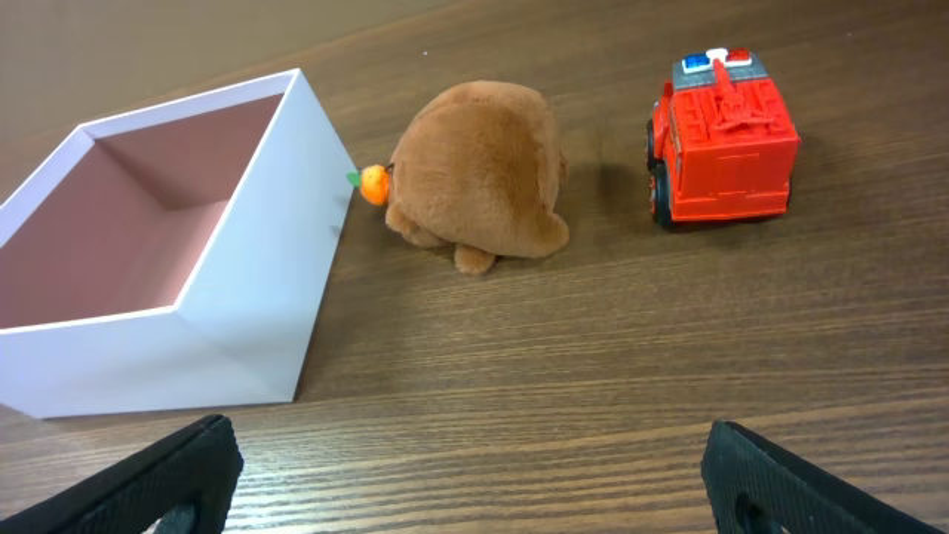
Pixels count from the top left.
### Quick check: is the red fire truck within 9 centimetres of the fingertips on the gripper, as the crow flies? Write 1 for yes and 0 for no.
0

### Determine if the red fire truck sits right or left of the brown plush in the picture.
Right

